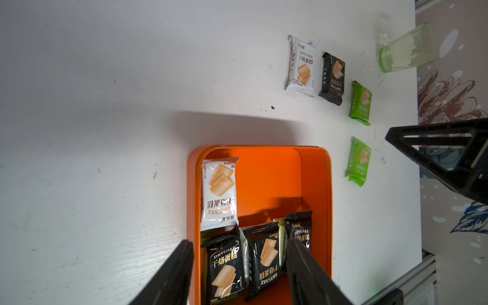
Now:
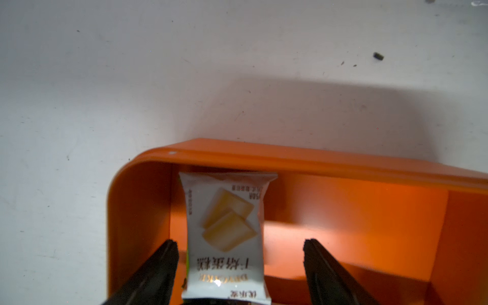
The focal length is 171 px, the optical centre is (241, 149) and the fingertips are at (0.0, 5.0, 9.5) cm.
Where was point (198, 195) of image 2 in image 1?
[208, 168]
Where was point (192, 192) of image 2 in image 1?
[206, 166]
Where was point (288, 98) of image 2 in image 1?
[243, 124]
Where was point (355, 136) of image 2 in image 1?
[269, 139]
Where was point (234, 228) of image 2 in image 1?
[224, 183]
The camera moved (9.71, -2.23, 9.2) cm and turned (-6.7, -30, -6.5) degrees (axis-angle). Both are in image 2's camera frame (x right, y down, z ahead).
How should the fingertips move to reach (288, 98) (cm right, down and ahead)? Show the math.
Same point in image 1: (243, 124)
Lens distortion: small
With the camera's turn undone = (243, 124) rotated by (6.7, 30, 6.5) degrees = (349, 103)
Parallax in x = 349 − 288 = 61 px
Pixels from centre = 349 − 241 = 108 px
Depth = (focal length × move right − pixels from centre × move ahead) ÷ parallax = (171 × 9.71 − 108 × 9.2) ÷ 61 = (1660.41 − 993.6) ÷ 61 = 666.81 ÷ 61 = 10.9 cm
Right of the camera ≈ 3.0 cm
Down from the camera ≈ -3.0 cm
Offset = (right, down, depth) − fingertips = (3.0, -3.0, 10.9) − (0.0, 5.0, 9.5) = (3.0, -8.0, 1.4) cm
If I closed now, would that point be between the fingertips? no
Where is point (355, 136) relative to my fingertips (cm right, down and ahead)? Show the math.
Same point in image 1: (269, 139)
Lens distortion: small
With the camera's turn undone = (269, 139) rotated by (6.7, 30, 6.5) degrees = (385, 123)
Parallax in x = 385 − 355 = 30 px
Pixels from centre = 385 − 241 = 144 px
Depth = (focal length × move right − pixels from centre × move ahead) ÷ parallax = (171 × 9.71 − 144 × 9.2) ÷ 30 = (1660.41 − 1324.8) ÷ 30 = 335.61 ÷ 30 = 11.2 cm
Right of the camera = (x − centre x) × depth ÷ focal length = (355 − 241) × 11.2 ÷ 171 = 7.5 cm
Down from the camera = (y − centre y) × depth ÷ focal length = (136 − 149) × 11.2 ÷ 171 = -0.9 cm
Offset = (right, down, depth) − fingertips = (7.5, -0.9, 11.2) − (0.0, 5.0, 9.5) = (7.5, -5.9, 1.7) cm
If I closed now, would that point be between the fingertips? no
